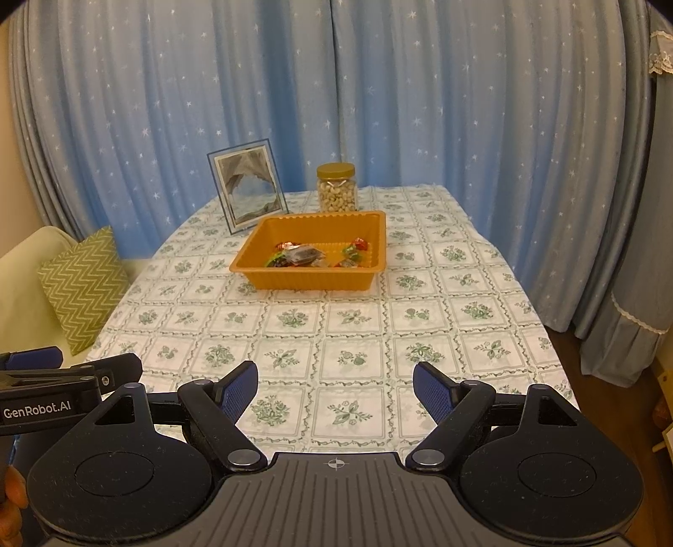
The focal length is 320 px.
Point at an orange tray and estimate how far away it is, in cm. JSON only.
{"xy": [311, 280], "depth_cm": 53.9}
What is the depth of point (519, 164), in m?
0.878
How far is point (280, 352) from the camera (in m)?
0.450
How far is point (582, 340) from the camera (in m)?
1.214
